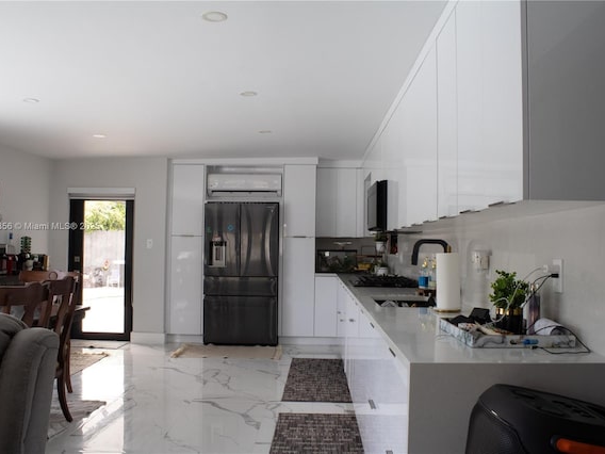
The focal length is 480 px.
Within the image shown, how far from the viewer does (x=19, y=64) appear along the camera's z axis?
9.59 ft

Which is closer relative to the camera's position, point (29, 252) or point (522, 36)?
point (522, 36)

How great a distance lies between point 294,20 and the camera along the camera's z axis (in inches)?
92.3

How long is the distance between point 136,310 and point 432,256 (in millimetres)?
4017

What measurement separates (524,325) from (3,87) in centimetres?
361

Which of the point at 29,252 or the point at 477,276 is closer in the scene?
the point at 477,276

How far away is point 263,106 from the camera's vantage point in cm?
375

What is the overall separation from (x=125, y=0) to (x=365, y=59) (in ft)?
4.39

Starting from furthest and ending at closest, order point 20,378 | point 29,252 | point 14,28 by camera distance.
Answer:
1. point 29,252
2. point 14,28
3. point 20,378

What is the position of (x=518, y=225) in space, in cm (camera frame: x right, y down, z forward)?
(99, -1, 217)

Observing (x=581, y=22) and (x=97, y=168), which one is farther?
(x=97, y=168)

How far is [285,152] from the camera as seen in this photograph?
18.6 ft

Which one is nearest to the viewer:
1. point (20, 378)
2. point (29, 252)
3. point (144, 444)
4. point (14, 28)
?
point (20, 378)

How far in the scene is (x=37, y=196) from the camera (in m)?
5.88

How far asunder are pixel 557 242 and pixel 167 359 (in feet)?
14.1

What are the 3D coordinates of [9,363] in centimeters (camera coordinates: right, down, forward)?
(-89, 41, 144)

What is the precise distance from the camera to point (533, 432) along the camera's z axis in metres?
1.17

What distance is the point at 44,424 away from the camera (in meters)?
1.59

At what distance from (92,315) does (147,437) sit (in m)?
3.61

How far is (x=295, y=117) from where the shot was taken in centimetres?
408

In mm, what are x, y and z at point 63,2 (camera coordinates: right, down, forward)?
(-1102, -1033, 2194)

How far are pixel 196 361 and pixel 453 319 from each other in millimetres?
3510

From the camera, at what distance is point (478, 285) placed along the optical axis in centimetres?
263
